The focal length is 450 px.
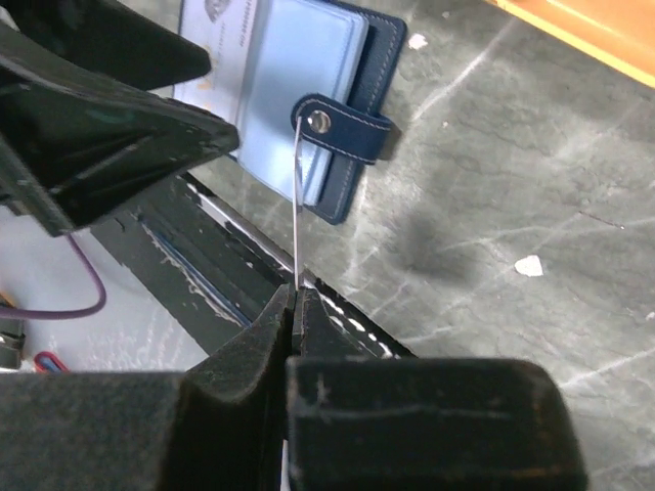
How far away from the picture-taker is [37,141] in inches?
6.00

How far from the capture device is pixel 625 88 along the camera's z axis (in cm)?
15.1

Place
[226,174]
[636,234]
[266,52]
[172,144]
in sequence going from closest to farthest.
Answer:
[636,234] < [172,144] < [266,52] < [226,174]

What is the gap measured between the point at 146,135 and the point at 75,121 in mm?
26

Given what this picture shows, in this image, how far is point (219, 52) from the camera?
0.256m

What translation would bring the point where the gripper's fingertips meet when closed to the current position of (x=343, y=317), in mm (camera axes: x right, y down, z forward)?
(18, 23, 103)

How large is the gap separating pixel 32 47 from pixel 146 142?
4.9 cm

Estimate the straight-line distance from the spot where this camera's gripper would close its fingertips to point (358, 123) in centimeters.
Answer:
8.8

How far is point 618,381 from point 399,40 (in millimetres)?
164

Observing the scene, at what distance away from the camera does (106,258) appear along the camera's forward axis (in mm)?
428

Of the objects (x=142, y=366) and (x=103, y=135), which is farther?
(x=142, y=366)

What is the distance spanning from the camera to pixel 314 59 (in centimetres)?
21.4

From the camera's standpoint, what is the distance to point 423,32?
7.48 inches

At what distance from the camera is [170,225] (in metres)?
0.346

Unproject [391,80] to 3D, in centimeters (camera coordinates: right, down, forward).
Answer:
(2.9, -7.6, 20.3)

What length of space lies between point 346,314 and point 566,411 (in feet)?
0.719

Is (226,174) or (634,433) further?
(226,174)

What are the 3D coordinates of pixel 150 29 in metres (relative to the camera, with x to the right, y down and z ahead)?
(-0.085, -0.103, 0.208)

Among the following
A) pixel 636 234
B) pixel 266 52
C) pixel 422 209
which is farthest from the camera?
pixel 266 52

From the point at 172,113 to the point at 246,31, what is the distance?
0.097 meters

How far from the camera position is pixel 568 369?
0.181m

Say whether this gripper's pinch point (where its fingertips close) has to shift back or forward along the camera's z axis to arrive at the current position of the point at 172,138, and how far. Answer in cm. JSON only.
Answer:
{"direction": "forward", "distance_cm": 3.1}

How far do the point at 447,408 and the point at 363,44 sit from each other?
0.196 meters

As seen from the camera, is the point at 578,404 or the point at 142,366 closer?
the point at 578,404

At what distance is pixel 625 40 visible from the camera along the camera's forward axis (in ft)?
0.474

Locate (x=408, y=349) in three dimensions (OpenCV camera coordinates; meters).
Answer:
(0.042, 0.053, 0.229)

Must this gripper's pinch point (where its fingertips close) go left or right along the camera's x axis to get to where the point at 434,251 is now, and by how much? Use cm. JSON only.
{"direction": "right", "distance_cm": 5.9}
